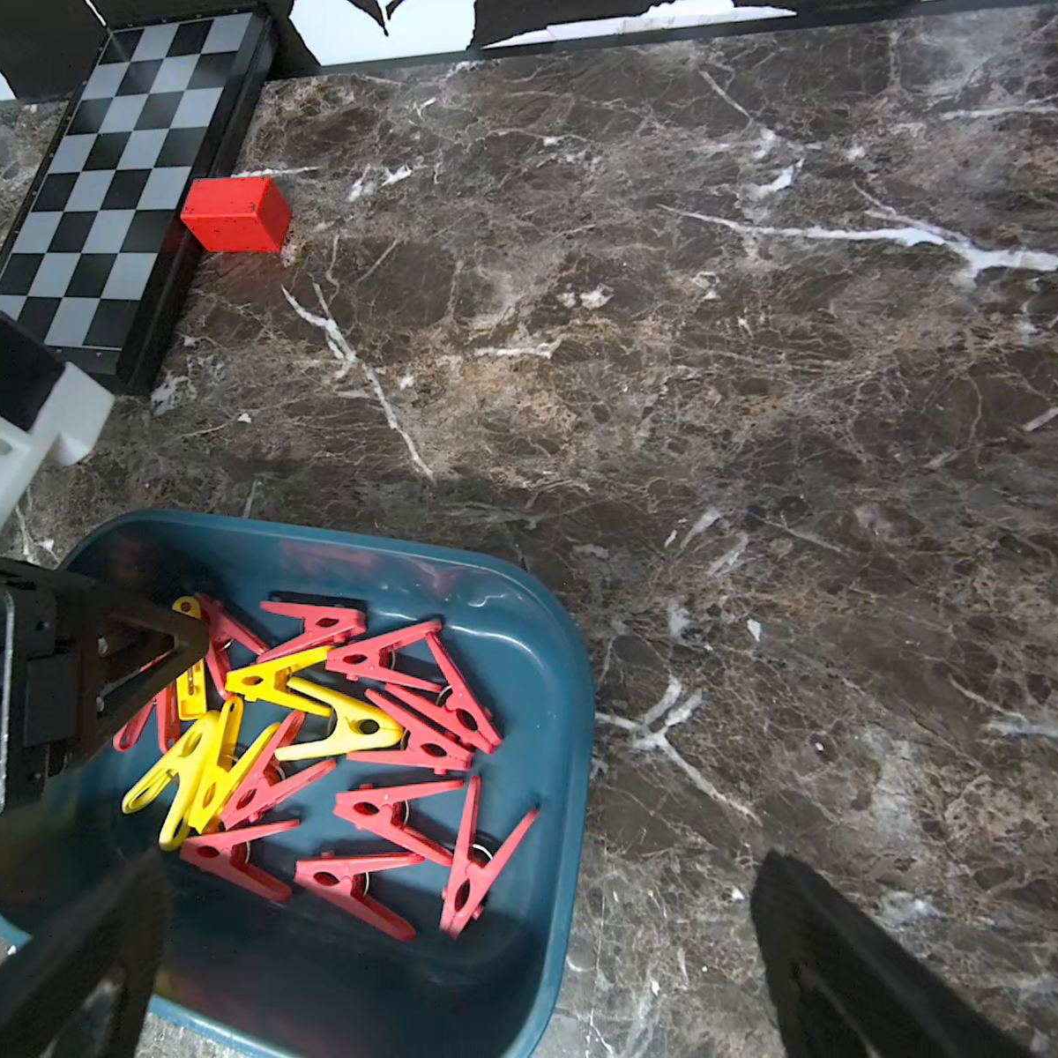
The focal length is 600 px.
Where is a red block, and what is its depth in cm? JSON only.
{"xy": [234, 212], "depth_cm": 36.3}
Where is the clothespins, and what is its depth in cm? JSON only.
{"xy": [349, 724], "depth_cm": 26.9}
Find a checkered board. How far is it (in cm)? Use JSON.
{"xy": [111, 210], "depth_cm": 39.3}
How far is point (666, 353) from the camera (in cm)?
29.9
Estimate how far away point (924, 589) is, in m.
0.24
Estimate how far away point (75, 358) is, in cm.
36.1
